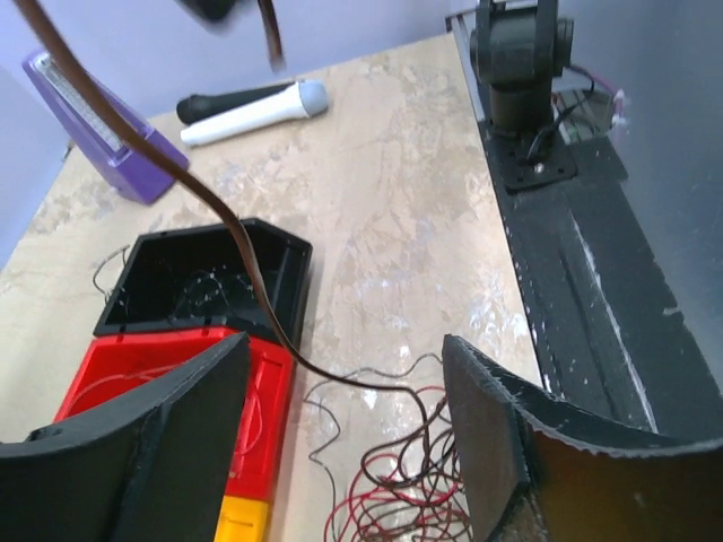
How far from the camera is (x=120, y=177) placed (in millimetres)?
596

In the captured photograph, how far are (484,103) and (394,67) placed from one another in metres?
0.182

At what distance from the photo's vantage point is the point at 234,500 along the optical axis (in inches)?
12.16

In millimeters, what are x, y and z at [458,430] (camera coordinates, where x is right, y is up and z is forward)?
(26, -45, 127)

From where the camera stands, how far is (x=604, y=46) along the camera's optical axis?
53.7cm

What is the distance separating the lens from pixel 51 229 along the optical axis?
66.8cm

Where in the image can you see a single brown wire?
(243,254)

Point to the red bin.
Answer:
(148, 374)

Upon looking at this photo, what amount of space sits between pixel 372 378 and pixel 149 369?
20.8 cm

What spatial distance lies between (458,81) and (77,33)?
0.608 m

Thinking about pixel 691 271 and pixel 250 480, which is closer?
pixel 250 480

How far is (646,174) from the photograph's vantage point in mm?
415

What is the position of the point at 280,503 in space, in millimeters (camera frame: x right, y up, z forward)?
(-70, -181, 346)

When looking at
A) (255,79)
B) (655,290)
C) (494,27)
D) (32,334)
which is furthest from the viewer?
(255,79)

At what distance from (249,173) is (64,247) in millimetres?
293

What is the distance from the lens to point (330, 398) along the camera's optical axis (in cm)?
38.5

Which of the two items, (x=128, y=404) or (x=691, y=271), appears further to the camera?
(x=691, y=271)

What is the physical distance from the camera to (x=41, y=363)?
0.509m

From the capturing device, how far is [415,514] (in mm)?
315
